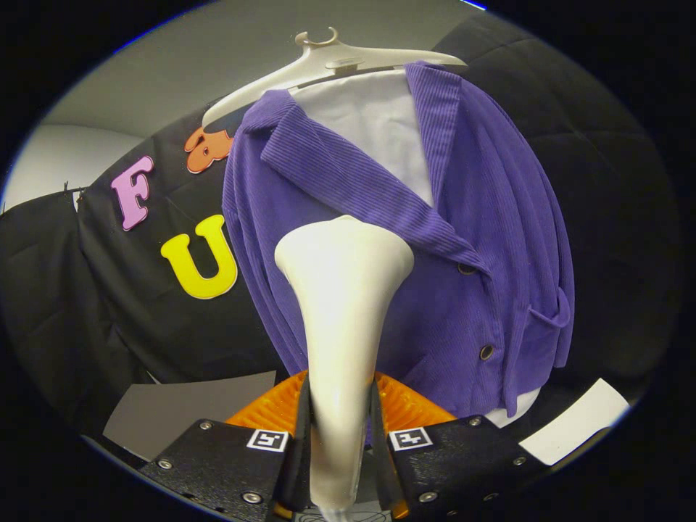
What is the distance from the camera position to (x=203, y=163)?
0.701 metres

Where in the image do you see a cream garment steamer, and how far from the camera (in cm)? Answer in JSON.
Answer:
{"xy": [341, 304], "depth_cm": 12.0}

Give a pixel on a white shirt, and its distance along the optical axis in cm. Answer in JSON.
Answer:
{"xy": [377, 123], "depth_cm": 19.3}

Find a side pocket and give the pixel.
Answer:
[554,322]

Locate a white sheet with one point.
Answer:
[581,420]

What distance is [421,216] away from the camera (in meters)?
0.181

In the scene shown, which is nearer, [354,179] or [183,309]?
[354,179]

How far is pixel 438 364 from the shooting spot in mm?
225

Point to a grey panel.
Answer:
(185, 414)

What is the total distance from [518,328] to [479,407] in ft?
0.442

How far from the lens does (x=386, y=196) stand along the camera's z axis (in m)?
0.184

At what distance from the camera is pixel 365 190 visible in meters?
0.184

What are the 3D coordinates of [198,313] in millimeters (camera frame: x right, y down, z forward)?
(-565, 223, 750)

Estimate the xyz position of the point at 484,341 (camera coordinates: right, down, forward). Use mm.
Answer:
(147, 95, 209)

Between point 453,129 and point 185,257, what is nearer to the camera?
point 453,129

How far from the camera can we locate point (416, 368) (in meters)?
0.228

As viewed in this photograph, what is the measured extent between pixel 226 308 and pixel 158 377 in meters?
0.578

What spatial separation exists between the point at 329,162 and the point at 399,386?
18.9 centimetres

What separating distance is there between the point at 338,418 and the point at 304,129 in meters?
0.237

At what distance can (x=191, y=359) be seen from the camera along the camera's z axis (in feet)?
2.417

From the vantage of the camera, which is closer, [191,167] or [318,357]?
[318,357]

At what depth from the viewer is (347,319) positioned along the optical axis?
118 millimetres

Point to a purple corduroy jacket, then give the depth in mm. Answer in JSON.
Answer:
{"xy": [446, 238], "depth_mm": 181}
